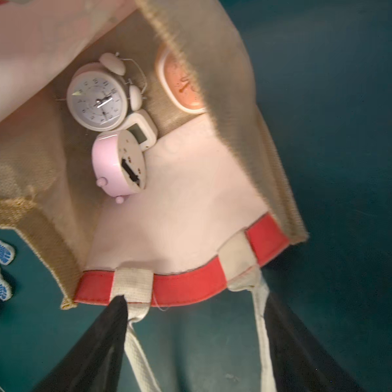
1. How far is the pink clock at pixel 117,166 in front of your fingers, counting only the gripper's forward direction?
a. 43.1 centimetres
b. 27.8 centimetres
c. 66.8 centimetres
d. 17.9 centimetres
d
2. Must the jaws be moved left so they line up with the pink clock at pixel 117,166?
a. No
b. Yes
b
